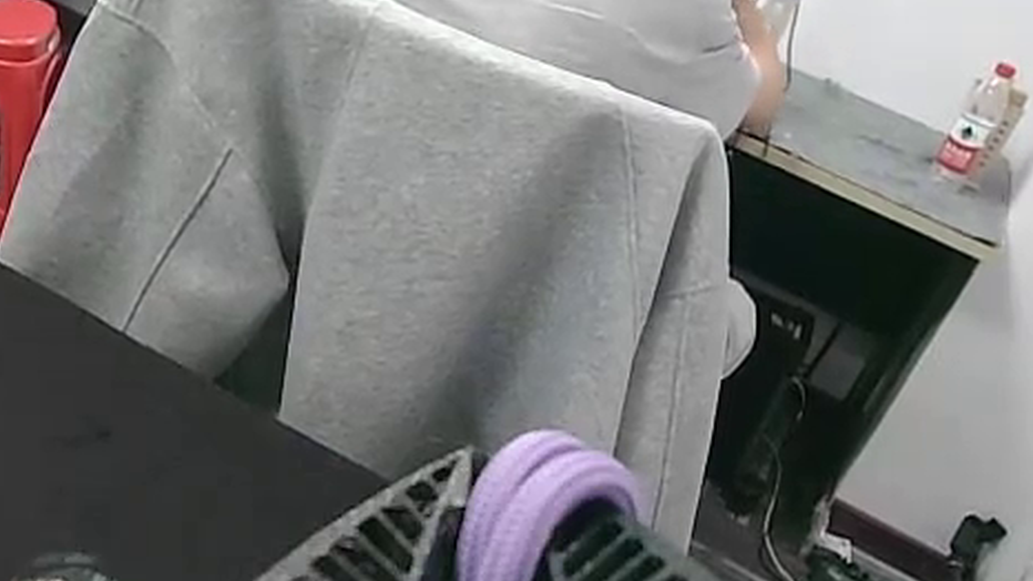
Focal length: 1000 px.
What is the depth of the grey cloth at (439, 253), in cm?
80.0
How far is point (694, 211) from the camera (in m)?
0.758
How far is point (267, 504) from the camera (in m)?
0.596
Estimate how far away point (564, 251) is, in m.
0.779
